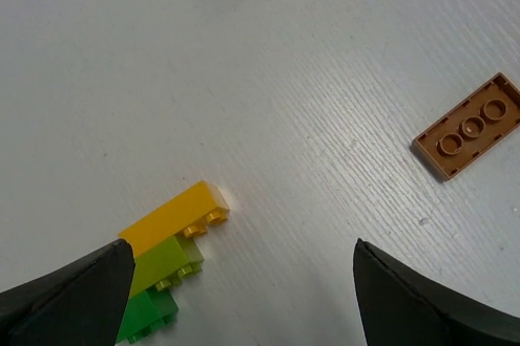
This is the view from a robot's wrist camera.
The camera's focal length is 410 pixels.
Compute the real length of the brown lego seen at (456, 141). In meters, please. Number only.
0.065

